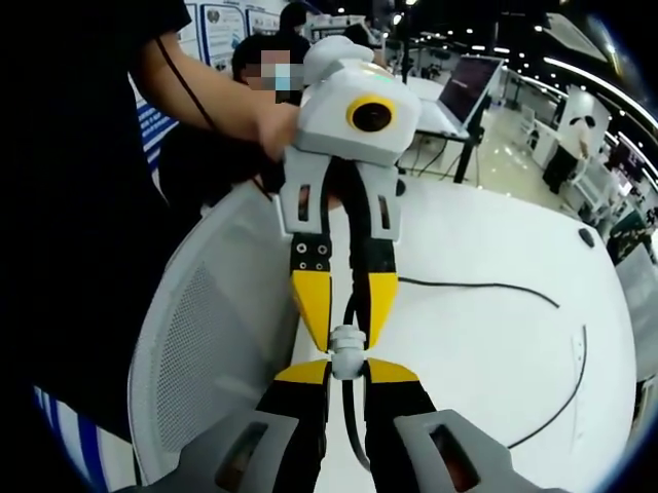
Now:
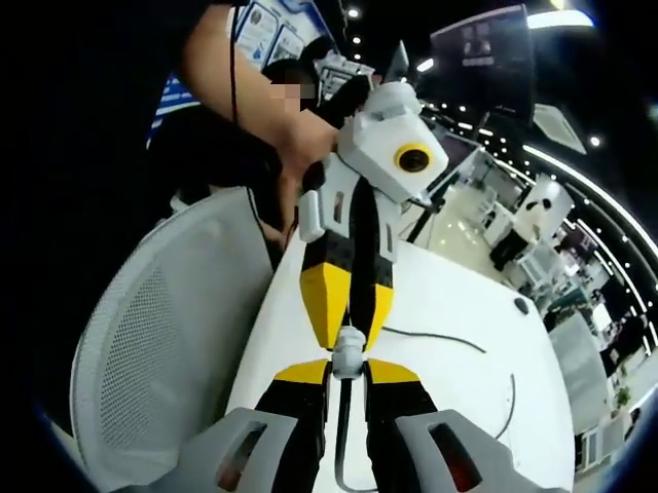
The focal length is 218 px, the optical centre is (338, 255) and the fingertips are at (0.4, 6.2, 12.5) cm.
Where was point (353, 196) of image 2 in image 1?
[324, 182]
